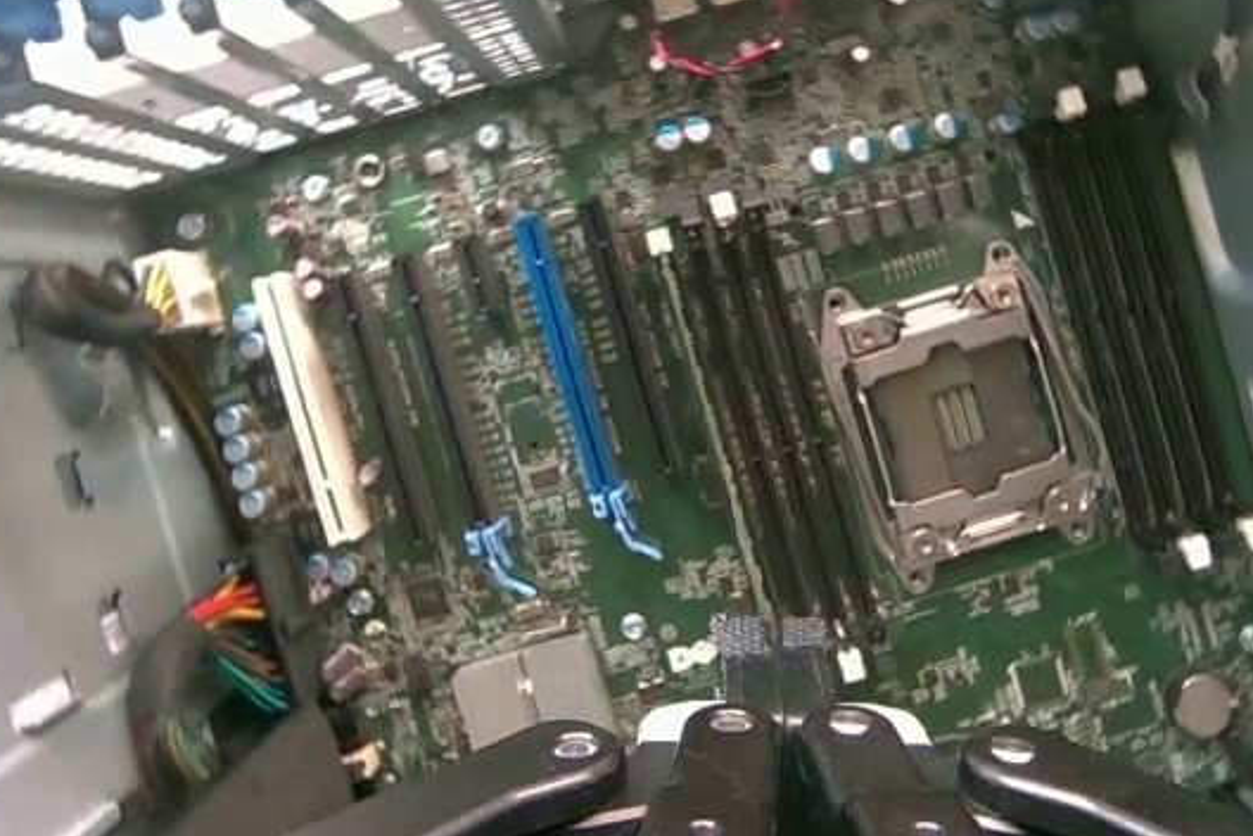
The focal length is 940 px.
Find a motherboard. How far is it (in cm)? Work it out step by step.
Location: (618, 362)
Opposite edges: (301, 569), (1201, 289)
Span in pixels = sqrt((1201 - 301)**2 + (569 - 289)**2) = 943 px
Physical span ~ 30.6 cm
Distance from the camera = focal length * physical span / span in pixels = 940 * 30.6 / 943 = 30.5 cm
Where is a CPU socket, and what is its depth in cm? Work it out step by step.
Location: (967, 419)
Opposite edges: (930, 293), (999, 543)
Span in pixels = sqrt((999 - 930)**2 + (543 - 293)**2) = 259 px
Physical span ~ 8.4 cm
Distance from the camera = focal length * physical span / span in pixels = 940 * 8.4 / 259 = 30.5 cm
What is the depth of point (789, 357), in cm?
30.2
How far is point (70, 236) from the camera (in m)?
0.268
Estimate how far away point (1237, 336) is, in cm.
30.0
